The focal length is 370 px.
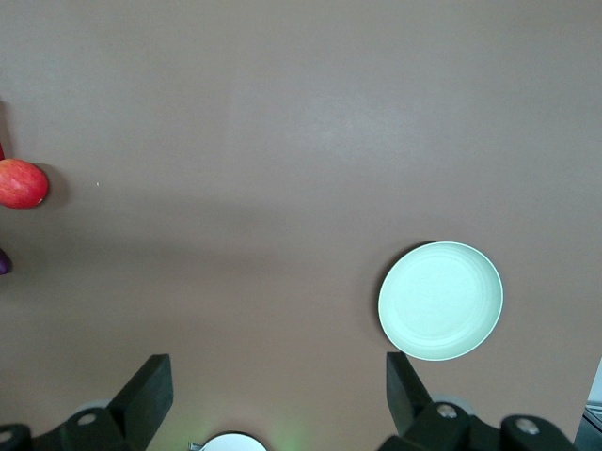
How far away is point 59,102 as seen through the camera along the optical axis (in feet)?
1.919

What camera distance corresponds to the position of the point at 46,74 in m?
0.576

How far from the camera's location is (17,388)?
678mm

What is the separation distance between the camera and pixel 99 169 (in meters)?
0.606

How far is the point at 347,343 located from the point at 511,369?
1.071 ft

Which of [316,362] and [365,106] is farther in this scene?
[316,362]

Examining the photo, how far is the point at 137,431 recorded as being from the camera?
11.9 cm

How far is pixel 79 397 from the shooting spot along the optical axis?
0.686m

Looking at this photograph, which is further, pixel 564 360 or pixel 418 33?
pixel 564 360

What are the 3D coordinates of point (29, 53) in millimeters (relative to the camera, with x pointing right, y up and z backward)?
(-432, 275, -570)

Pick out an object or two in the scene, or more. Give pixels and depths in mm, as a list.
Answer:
- apple (20, 183): 553 mm
- green plate (441, 300): 663 mm

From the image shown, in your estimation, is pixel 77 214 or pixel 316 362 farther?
pixel 316 362

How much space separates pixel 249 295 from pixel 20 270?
1.331ft

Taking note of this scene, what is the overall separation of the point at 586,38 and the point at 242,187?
0.612m

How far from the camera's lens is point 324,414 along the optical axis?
0.708 metres

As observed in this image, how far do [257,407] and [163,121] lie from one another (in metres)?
0.552

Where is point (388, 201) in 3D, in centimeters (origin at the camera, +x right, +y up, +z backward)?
(14.8, 4.4, -63.2)

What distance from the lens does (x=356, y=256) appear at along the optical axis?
2.128 ft
